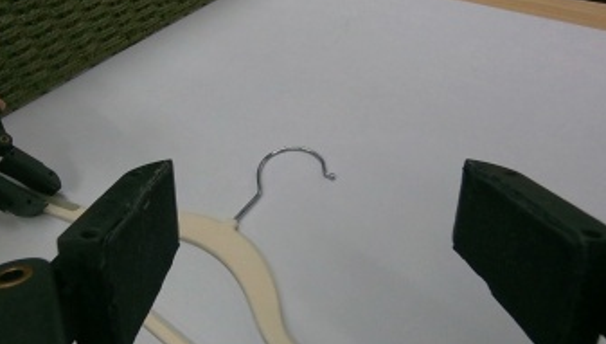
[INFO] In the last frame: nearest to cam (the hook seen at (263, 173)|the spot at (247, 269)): The spot at (247, 269).
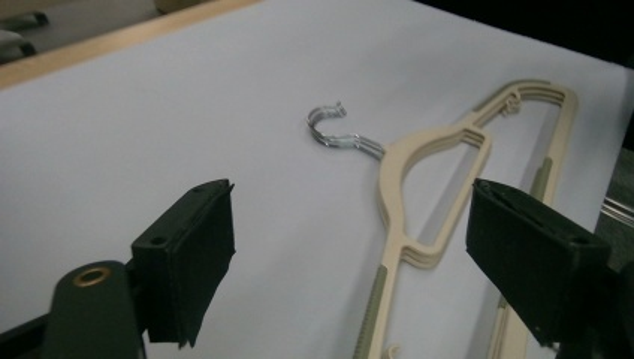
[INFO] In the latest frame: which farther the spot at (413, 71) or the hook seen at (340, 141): The spot at (413, 71).
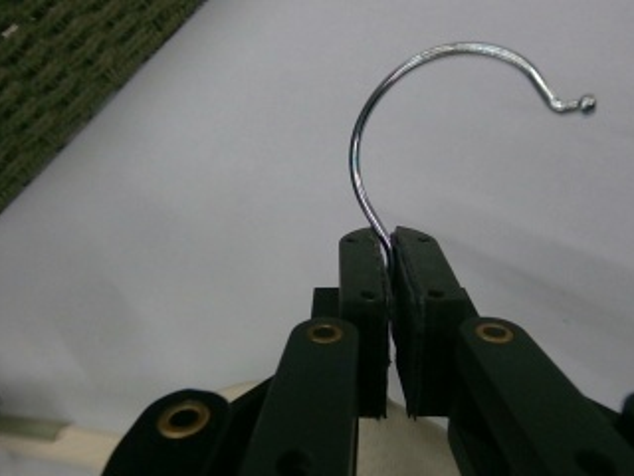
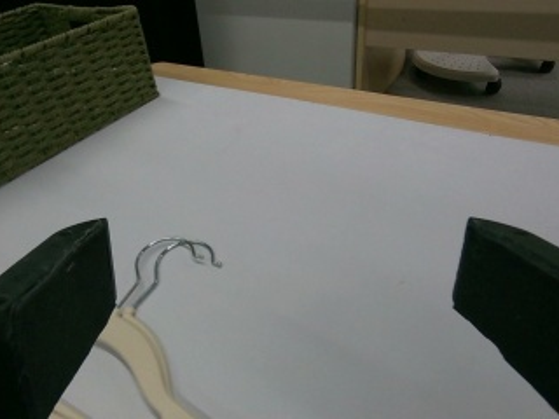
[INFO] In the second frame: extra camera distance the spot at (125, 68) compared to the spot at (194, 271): 292 mm.
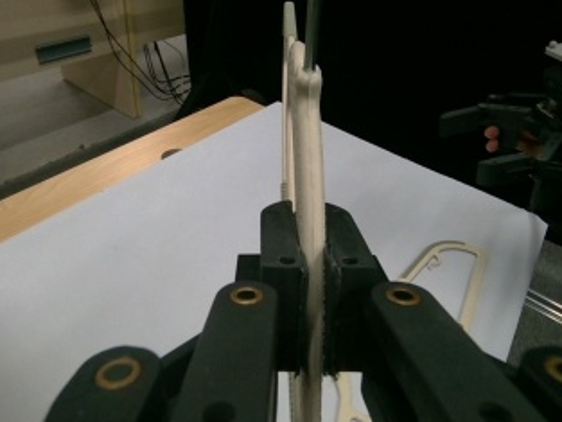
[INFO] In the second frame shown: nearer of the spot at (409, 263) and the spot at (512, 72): The spot at (409, 263).
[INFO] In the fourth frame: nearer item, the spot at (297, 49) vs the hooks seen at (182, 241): The hooks seen at (182, 241).
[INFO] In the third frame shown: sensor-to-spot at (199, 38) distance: 287 mm.
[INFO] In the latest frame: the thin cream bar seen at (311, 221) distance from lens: 90 mm.
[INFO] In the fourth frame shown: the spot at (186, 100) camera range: 527 mm.
